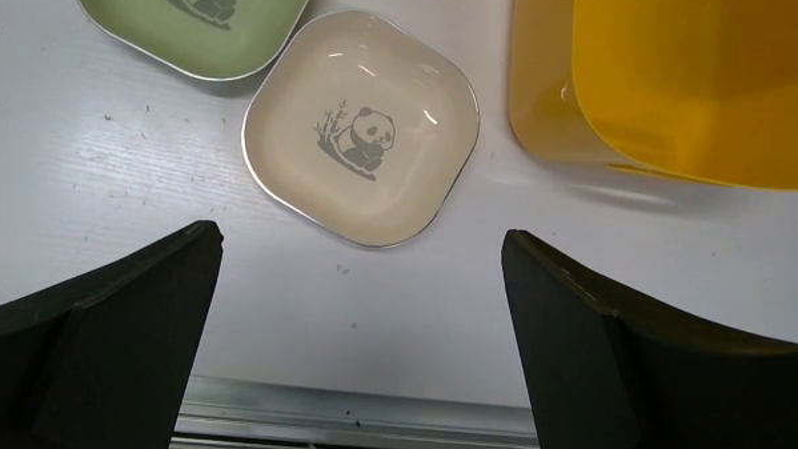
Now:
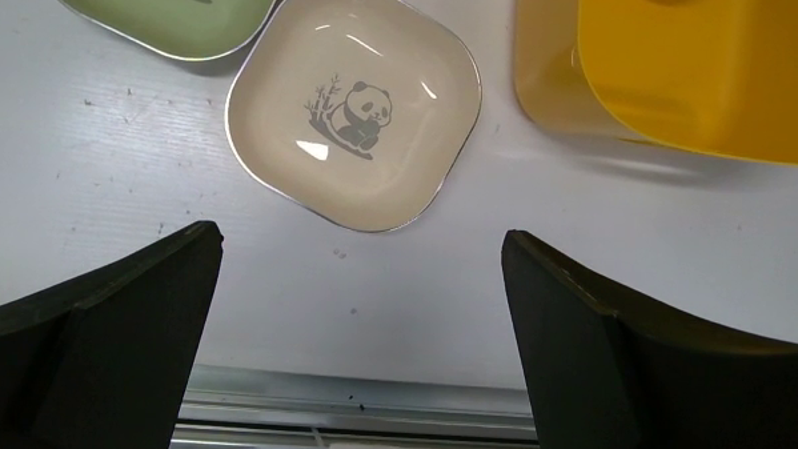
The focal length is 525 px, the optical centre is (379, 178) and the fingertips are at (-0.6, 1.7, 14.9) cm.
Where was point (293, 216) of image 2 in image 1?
[298, 231]
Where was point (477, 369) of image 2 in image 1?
[472, 386]
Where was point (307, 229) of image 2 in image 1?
[311, 244]
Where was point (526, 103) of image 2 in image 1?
[520, 132]
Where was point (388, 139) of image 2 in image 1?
[391, 161]
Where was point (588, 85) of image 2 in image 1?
[580, 114]
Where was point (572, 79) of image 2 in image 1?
[563, 110]
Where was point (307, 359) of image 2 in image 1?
[306, 373]
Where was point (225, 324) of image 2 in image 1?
[228, 336]
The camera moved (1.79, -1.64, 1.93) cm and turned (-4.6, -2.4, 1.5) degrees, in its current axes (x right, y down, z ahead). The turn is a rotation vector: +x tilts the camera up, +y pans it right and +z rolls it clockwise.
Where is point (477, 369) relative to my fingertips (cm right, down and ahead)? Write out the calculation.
Same point in image 1: (472, 386)
Lens distortion: small
Corrected for the turn = (472, 386) rotated by (4.6, 2.4, -1.5) degrees = (497, 337)
Shift in y = 337 − 369 = -32 px
Pixels from centre = 337 − 178 = 159 px
Depth = (focal length × move down − pixels from centre × move ahead) ÷ shift = (525 × (-1.64) − 159 × 1.93) ÷ (-32) = (-861 − 306.87) ÷ (-32) = -1167.87 ÷ (-32) = 36.5 cm
Right of the camera = (x − centre x) × depth ÷ focal length = (477 − 379) × 36.5 ÷ 525 = 6.8 cm
Down from the camera = (y − centre y) × depth ÷ focal length = (369 − 178) × 36.5 ÷ 525 = 13.3 cm
Offset = (right, down, depth) − fingertips = (6.8, 13.3, 36.5) − (-0.6, 1.7, 14.9) = (7.4, 11.6, 21.6) cm
Would the fingertips close on that exact spot? no
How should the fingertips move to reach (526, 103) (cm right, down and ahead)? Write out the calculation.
Same point in image 1: (520, 132)
Lens distortion: small
Corrected for the turn = (520, 132) rotated by (4.6, 2.4, -1.5) degrees = (544, 84)
Shift in y = 84 − 103 = -19 px
Pixels from centre = 84 − 178 = -94 px
Depth = (focal length × move down − pixels from centre × move ahead) ÷ shift = (525 × (-1.64) − (-94) × 1.93) ÷ (-19) = (-861 − (-181.42)) ÷ (-19) = -679.58 ÷ (-19) = 35.8 cm
Right of the camera = (x − centre x) × depth ÷ focal length = (526 − 379) × 35.8 ÷ 525 = 10.0 cm
Down from the camera = (y − centre y) × depth ÷ focal length = (103 − 178) × 35.8 ÷ 525 = -5.1 cm
Offset = (right, down, depth) − fingertips = (10.0, -5.1, 35.8) − (-0.6, 1.7, 14.9) = (10.6, -6.8, 20.9) cm
Would the fingertips close on that exact spot? no
